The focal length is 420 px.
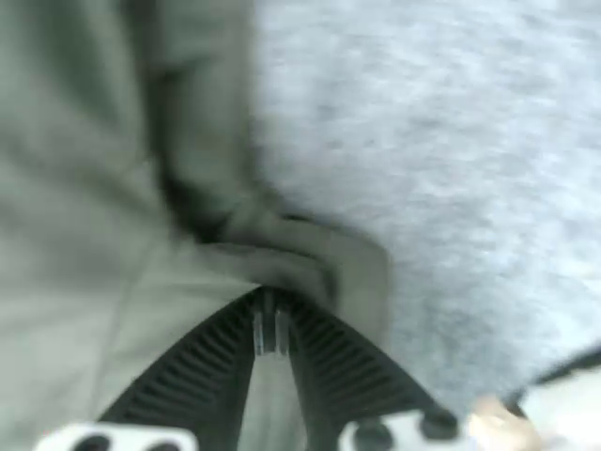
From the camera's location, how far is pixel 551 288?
0.135m

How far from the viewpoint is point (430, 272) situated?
13.3 centimetres

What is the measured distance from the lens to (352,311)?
0.129 m

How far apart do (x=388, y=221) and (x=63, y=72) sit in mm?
95

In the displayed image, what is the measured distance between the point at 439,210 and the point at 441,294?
29 mm

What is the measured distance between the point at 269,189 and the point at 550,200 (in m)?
0.082

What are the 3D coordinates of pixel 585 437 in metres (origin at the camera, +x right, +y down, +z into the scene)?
(0.095, 0.070, 0.139)

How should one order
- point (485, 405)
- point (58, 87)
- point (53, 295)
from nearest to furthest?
point (58, 87) → point (53, 295) → point (485, 405)

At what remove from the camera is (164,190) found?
0.383 feet

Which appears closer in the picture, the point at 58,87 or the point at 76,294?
the point at 58,87

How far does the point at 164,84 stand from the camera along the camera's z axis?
0.108 m

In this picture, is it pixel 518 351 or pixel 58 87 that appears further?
pixel 518 351

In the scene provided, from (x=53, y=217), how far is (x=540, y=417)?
16.6cm

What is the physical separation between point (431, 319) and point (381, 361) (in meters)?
0.050

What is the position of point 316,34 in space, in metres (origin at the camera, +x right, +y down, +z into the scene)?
(0.004, -0.048, 0.107)

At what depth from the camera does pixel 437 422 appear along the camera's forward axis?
0.078 meters

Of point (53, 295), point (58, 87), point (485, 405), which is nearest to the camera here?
point (58, 87)

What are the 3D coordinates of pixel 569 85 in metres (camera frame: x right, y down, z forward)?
(0.071, -0.037, 0.111)

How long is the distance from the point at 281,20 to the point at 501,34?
5.5cm

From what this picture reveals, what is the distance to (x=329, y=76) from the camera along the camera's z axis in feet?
0.364

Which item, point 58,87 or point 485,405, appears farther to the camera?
point 485,405

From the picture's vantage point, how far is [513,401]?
0.506 ft

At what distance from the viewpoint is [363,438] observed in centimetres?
7.4
